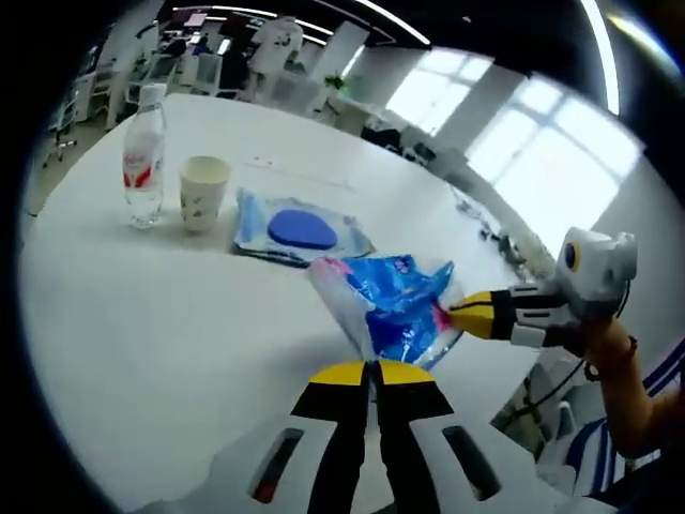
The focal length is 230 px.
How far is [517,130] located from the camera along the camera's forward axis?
1.861m

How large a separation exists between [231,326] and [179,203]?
0.684 feet

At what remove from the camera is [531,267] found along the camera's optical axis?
118.5 cm

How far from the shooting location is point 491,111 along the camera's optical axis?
82.27 inches

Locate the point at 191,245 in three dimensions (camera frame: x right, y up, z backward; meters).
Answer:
(-0.215, 0.023, -0.218)

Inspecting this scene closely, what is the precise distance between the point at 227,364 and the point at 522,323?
0.864 feet

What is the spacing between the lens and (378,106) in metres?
3.866

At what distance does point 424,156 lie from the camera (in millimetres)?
2339

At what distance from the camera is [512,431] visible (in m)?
1.041

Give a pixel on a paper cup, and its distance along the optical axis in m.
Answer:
(204, 193), 0.196 m

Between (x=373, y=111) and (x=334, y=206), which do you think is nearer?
(x=334, y=206)

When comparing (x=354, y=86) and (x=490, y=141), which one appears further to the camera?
(x=354, y=86)

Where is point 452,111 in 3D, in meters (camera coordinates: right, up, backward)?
(1.244, 2.199, -2.576)

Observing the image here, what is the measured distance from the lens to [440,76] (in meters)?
2.679

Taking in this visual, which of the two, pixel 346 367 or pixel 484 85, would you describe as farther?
pixel 484 85

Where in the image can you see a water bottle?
(142,155)

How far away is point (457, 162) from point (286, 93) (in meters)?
1.762

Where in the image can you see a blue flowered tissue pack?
(387, 305)

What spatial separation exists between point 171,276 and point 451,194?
4.269ft

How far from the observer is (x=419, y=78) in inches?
119.52

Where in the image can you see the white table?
(161, 311)
